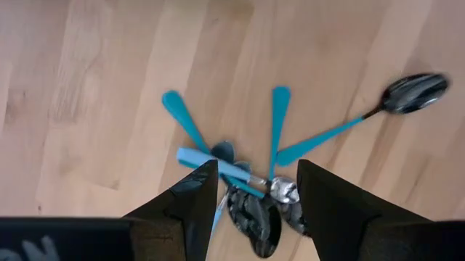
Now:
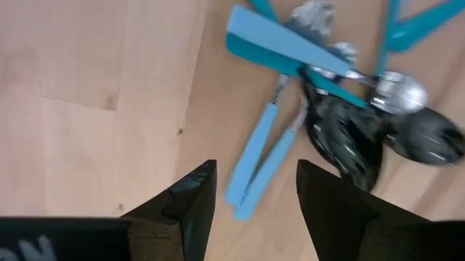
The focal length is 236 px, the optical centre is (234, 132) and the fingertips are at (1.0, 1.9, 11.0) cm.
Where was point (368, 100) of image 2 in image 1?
[266, 193]
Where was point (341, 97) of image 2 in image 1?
[248, 191]
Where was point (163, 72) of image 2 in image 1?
[146, 171]
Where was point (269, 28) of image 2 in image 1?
[201, 156]
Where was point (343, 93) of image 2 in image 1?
[249, 188]
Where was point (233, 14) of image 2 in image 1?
[178, 151]
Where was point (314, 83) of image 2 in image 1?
[230, 182]
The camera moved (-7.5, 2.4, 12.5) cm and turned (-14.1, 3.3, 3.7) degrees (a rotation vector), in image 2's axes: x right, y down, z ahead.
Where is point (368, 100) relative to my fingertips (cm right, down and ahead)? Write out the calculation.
Same point in image 1: (266, 193)
Lens distortion: small
Corrected for the turn = (266, 193) rotated by (14.1, -3.3, -3.7) degrees = (253, 132)
Parallax in x = 253 − 368 = -115 px
Pixels from centre = 253 − 234 = 19 px
Depth = (focal length × move right − pixels from centre × move ahead) ÷ parallax = (236 × (-7.5) − 19 × 12.5) ÷ (-115) = (-1770 − 237.5) ÷ (-115) = -2007.5 ÷ (-115) = 17.5 cm
Right of the camera = (x − centre x) × depth ÷ focal length = (368 − 234) × 17.5 ÷ 236 = 9.9 cm
Down from the camera = (y − centre y) × depth ÷ focal length = (100 − 132) × 17.5 ÷ 236 = -2.4 cm
From the fingertips = (right, down, depth) − fingertips = (9.9, -2.4, 17.5) − (1.0, 1.9, 11.0) = (8.9, -4.3, 6.5) cm
Would closing now pinch that exact spot? no
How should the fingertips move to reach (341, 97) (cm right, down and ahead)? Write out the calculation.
Same point in image 1: (248, 191)
Lens distortion: small
Corrected for the turn = (248, 191) rotated by (14.1, -3.3, -3.7) degrees = (236, 131)
Parallax in x = 236 − 341 = -105 px
Pixels from centre = 236 − 234 = 2 px
Depth = (focal length × move right − pixels from centre × move ahead) ÷ parallax = (236 × (-7.5) − 2 × 12.5) ÷ (-105) = (-1770 − 25) ÷ (-105) = -1795 ÷ (-105) = 17.1 cm
Right of the camera = (x − centre x) × depth ÷ focal length = (341 − 234) × 17.1 ÷ 236 = 7.8 cm
Down from the camera = (y − centre y) × depth ÷ focal length = (97 − 132) × 17.1 ÷ 236 = -2.5 cm
From the fingertips = (right, down, depth) − fingertips = (7.8, -2.5, 17.1) − (1.0, 1.9, 11.0) = (6.8, -4.4, 6.1) cm
Would closing now pinch that exact spot? no
